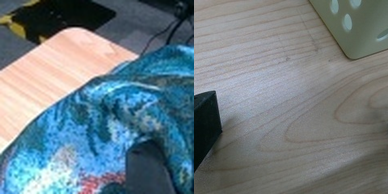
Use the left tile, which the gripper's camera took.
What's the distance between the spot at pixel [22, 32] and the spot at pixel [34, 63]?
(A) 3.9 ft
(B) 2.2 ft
A
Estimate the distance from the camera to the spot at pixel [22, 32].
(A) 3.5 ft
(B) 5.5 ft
B
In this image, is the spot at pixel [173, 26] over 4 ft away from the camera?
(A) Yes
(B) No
A
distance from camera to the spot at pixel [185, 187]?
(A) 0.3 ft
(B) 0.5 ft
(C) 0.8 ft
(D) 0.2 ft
A
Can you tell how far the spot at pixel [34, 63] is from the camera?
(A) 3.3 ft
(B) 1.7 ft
B
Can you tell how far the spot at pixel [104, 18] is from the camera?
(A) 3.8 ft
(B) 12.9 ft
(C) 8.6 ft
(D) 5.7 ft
D
